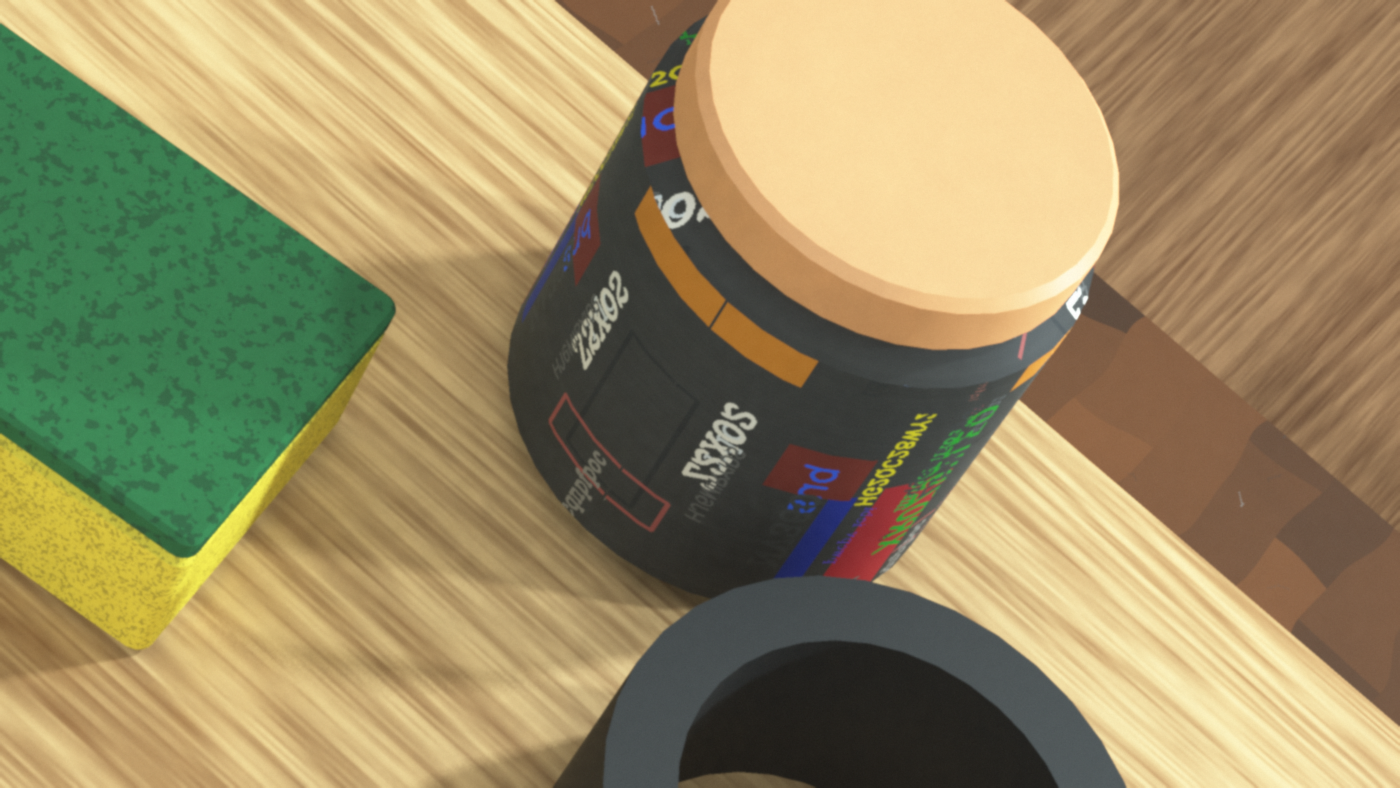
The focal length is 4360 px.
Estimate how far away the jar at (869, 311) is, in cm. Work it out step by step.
Actual span ≈ 8.8 cm
Endpoints: (603, 161), (1019, 396)
Span in pixels = sqrt((1019 - 603)^2 + (396 - 161)^2) = 478 px
Distance = focal length * actual span / span in pixels = 4360 * 8.8 / 478 = 80.3 cm
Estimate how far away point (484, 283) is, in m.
0.86
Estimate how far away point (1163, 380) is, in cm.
143.9
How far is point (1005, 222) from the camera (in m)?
0.78
